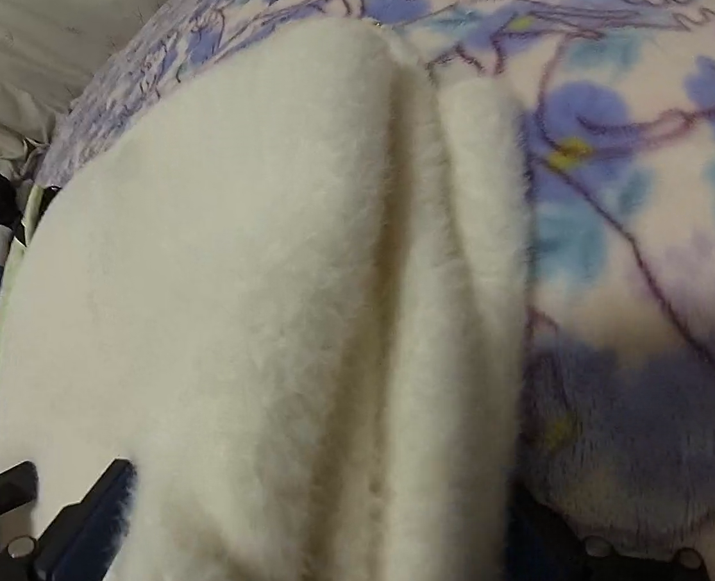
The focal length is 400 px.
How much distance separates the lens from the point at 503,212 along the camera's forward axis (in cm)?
9.9

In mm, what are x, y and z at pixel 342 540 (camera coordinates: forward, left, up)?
(66, 2, -49)

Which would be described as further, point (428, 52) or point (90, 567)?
point (428, 52)

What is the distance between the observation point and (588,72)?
103 millimetres

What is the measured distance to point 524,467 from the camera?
0.267 ft

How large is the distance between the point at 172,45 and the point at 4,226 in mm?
979

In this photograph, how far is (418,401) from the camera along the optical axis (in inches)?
3.06

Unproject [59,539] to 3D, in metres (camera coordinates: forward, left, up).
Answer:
(0.051, 0.061, -0.050)

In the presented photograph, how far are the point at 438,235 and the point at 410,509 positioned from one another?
0.061 m

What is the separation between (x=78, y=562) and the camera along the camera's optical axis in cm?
5.1

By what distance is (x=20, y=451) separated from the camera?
138mm

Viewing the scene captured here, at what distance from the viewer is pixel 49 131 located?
1.035m

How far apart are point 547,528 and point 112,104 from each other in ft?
2.119

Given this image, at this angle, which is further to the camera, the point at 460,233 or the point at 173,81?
the point at 173,81

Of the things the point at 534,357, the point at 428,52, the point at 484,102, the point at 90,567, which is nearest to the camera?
the point at 90,567

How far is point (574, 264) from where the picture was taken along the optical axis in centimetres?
9.2

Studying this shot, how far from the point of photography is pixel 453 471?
0.071m

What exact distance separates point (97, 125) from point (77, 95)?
0.928m

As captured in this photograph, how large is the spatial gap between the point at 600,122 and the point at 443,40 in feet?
0.271

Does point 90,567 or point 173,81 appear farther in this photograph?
point 173,81

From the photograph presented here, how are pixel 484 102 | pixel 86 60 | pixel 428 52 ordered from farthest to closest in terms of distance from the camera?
pixel 86 60 > pixel 428 52 > pixel 484 102

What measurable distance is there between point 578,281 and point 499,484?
53 millimetres

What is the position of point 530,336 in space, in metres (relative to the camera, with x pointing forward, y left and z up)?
(0.093, -0.044, -0.010)
